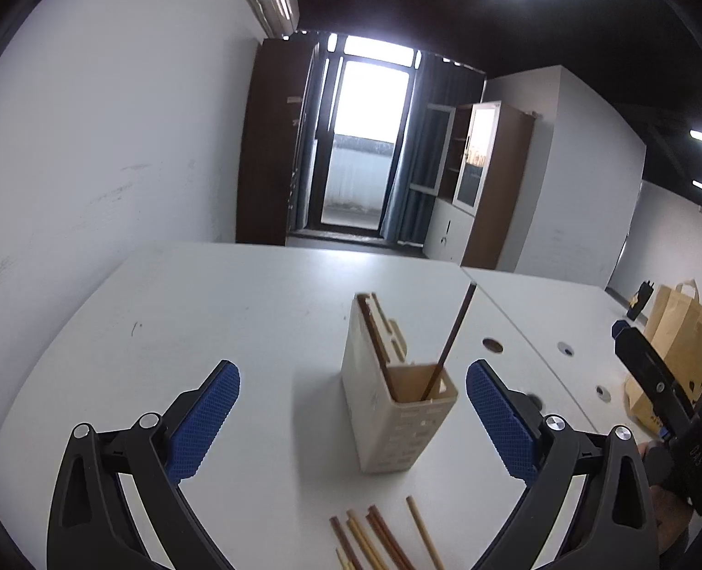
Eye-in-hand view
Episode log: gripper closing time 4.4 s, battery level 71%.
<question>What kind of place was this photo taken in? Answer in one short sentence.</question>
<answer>It was taken in an indoor room with pale walls and a dark ceiling.</answer>
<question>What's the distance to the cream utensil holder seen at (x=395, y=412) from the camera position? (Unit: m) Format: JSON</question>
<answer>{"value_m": 0.23}</answer>
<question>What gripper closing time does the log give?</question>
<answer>4.4 s</answer>
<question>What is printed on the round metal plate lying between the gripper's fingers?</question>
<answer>There's no round metal plate there; sticks lie between them.</answer>
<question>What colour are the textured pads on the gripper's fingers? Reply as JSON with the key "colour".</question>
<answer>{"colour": "blue"}</answer>
